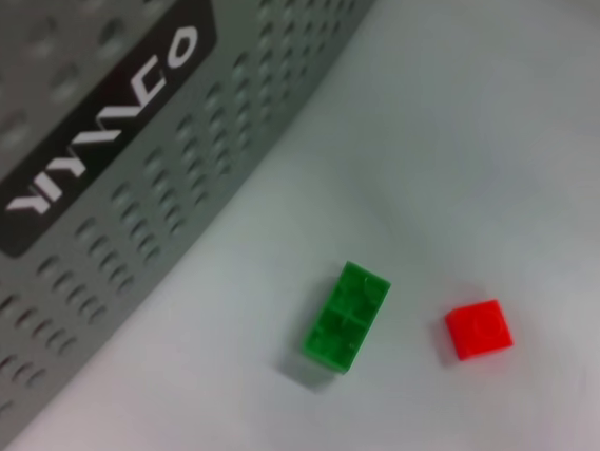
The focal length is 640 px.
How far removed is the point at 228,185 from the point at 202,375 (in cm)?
5.9

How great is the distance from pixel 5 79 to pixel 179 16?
3.6cm

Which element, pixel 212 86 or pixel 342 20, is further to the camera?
pixel 342 20

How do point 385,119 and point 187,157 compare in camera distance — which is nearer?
point 187,157

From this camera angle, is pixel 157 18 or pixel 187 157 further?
pixel 187 157

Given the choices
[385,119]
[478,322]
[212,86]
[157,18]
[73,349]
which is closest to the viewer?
[157,18]

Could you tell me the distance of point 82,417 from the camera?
7.54 inches

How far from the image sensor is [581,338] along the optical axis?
20.8cm

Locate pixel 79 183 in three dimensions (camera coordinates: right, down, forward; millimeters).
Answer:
(-39, -7, 115)

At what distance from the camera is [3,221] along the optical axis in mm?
104

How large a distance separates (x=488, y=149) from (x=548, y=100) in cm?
3.2

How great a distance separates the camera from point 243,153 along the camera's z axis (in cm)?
18.7

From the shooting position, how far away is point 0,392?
0.144m

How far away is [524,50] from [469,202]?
68 mm

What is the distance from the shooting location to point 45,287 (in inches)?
5.12

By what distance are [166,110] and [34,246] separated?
0.117ft

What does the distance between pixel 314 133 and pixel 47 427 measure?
0.415ft

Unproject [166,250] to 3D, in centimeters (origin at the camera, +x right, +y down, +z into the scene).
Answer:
(-3.7, 0.7, 17.8)

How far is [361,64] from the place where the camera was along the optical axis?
238 millimetres

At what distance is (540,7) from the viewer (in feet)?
0.825

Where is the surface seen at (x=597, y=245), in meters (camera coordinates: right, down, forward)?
(0.101, 0.007, 0.219)

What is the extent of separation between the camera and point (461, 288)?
211 mm

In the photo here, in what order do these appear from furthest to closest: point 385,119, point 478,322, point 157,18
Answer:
point 385,119
point 478,322
point 157,18
